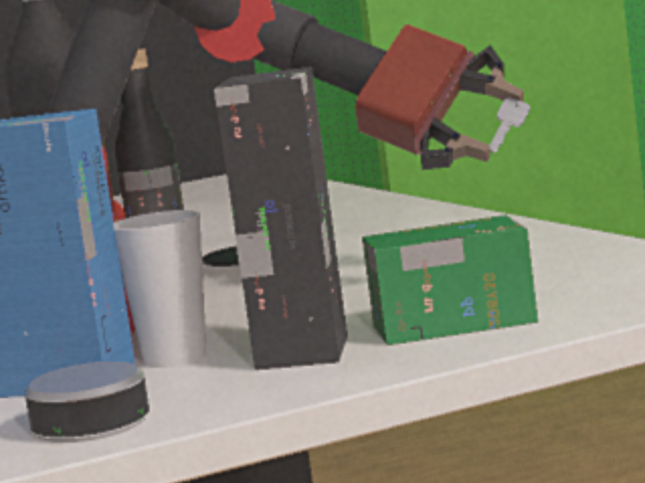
<question>Estimate the distance from the camera to the point at (282, 122). Measure in centimetres.</question>
<answer>117 cm.</answer>
<question>Estimate the distance from the camera to the point at (225, 241). Measure in centimetres.</question>
<answer>177 cm.</answer>
<question>Estimate the distance from the camera to the box at (282, 219). Measure in centimetres.</question>
<answer>118 cm.</answer>
<question>Estimate the distance from the camera to the can at (87, 401). Measure in centimetres.</question>
<answer>107 cm.</answer>
<question>Estimate the distance from the camera to the point at (486, 241). Measure in centimetres.</question>
<answer>123 cm.</answer>
<question>Estimate the distance from the camera to the point at (451, 156). Measure in centimetres.</question>
<answer>135 cm.</answer>
